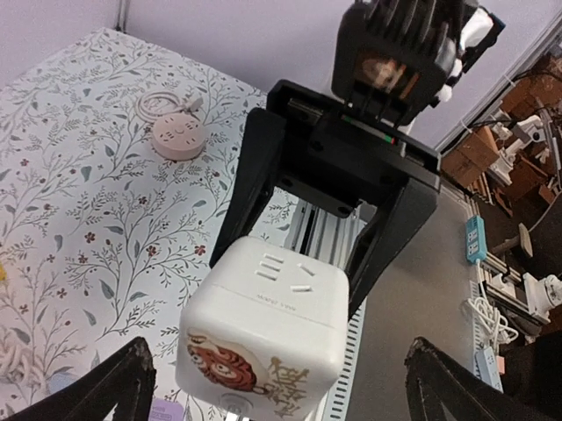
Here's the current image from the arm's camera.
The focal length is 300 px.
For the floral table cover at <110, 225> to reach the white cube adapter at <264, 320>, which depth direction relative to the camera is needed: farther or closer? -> closer
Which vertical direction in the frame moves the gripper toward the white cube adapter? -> up
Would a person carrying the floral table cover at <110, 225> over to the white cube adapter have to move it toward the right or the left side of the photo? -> right
